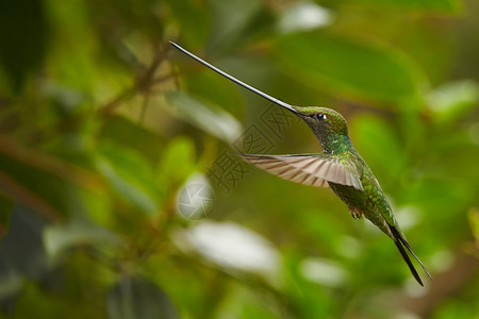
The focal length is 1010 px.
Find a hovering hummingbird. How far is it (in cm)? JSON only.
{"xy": [332, 167], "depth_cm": 56.8}
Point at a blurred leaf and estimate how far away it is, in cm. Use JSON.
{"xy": [347, 66], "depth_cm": 100.2}
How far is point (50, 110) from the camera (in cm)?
113.7
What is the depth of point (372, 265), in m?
1.078
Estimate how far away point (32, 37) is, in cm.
105.8
